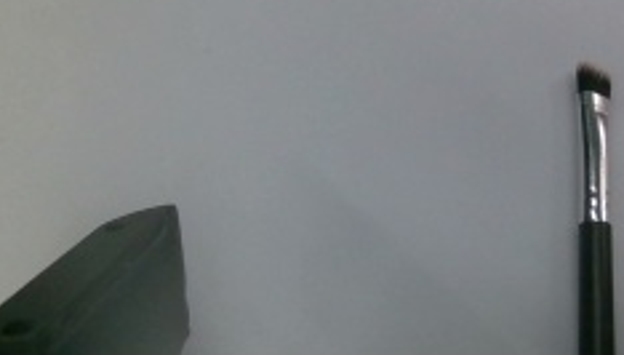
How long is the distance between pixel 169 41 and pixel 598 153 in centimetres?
13.2

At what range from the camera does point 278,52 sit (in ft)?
0.588

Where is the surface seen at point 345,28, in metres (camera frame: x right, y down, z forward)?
(0.011, -0.046, 0.180)

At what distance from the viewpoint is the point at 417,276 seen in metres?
0.136

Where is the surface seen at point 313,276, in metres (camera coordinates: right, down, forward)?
(0.001, 0.024, 0.141)

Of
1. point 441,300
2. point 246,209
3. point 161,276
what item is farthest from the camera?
point 246,209

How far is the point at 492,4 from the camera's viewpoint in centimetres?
17.7

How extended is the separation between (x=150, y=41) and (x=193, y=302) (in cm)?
8.9

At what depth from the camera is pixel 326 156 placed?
15.8 cm

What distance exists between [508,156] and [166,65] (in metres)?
0.105

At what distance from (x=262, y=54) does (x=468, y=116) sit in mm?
65

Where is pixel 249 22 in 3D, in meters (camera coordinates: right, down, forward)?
(-0.019, -0.049, 0.188)

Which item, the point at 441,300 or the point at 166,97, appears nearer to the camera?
the point at 441,300

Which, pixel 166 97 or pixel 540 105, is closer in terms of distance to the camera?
pixel 540 105

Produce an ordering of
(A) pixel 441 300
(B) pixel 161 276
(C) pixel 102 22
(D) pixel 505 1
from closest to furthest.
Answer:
(B) pixel 161 276 → (A) pixel 441 300 → (D) pixel 505 1 → (C) pixel 102 22

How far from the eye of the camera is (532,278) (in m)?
0.131

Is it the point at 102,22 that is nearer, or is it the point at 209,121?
the point at 209,121

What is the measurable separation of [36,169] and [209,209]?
0.174 ft

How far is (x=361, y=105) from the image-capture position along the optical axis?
16.4 cm

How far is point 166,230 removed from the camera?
0.312 feet

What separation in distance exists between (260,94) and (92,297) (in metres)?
0.107

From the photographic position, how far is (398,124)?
0.523ft

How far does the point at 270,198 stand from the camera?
0.154 meters
